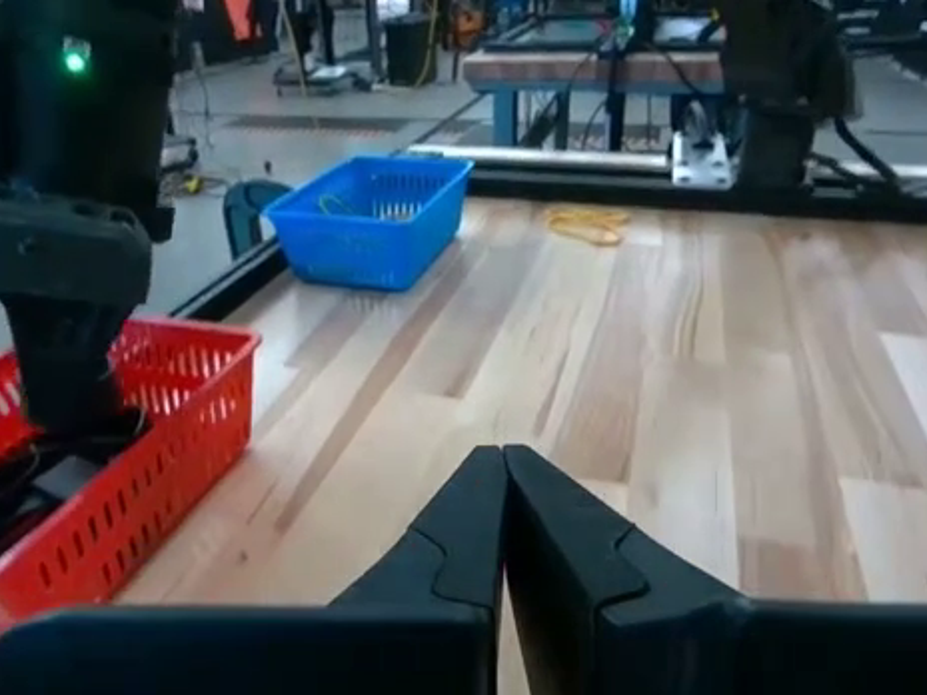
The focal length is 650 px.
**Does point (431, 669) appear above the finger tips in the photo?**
No.

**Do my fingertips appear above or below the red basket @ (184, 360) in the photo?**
The fingertips appear below the red basket @ (184, 360) in the photo.

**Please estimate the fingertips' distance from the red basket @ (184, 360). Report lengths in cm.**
The distance separating the red basket @ (184, 360) from the fingertips is 24.7 centimeters.

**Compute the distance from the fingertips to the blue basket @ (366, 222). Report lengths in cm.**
The Euclidean distance from the gripper fingertips to the blue basket @ (366, 222) is 34.4 centimeters.

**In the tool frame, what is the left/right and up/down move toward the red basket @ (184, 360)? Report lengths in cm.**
The alignment correction needed for the red basket @ (184, 360) in gripper coordinates is 13.8 centimeters to the left and 4.9 centimeters down.

